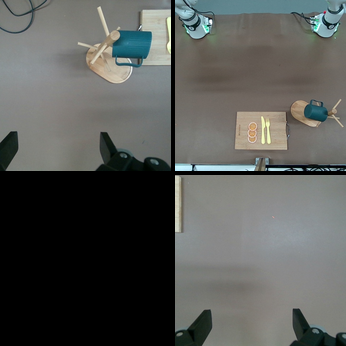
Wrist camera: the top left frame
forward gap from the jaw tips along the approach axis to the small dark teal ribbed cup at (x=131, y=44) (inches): 9
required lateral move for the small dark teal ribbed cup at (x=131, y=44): right
